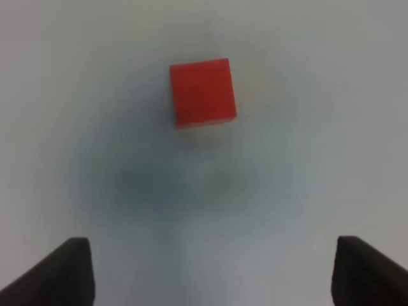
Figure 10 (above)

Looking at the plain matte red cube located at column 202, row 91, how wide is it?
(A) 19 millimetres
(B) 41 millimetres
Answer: (B) 41 millimetres
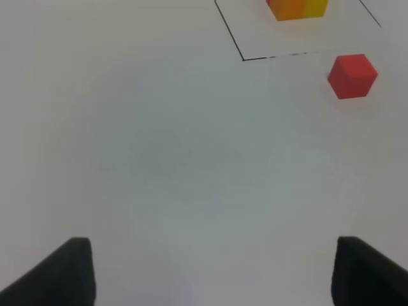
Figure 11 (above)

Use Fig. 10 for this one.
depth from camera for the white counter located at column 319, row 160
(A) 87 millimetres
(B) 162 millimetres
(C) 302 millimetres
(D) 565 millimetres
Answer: (C) 302 millimetres
